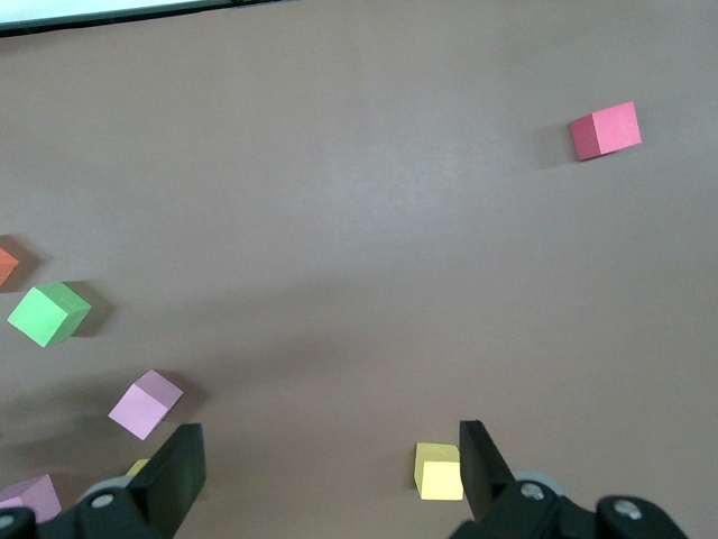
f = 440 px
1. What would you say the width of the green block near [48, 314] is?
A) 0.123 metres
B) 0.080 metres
B
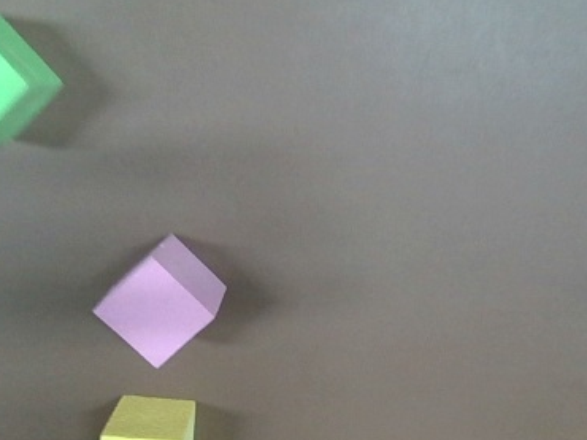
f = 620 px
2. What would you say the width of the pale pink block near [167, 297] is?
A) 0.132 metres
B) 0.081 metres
B
